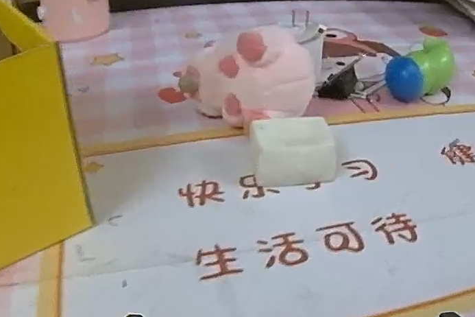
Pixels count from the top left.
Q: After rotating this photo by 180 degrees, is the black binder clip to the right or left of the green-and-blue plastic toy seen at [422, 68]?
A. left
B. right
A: B.
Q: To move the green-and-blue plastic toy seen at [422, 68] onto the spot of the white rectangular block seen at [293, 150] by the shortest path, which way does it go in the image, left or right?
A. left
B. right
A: A.
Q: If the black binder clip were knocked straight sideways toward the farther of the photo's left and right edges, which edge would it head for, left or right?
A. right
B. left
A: B.
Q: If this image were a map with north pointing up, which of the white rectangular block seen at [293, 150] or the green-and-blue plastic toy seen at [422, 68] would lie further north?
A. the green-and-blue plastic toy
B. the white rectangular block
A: A.
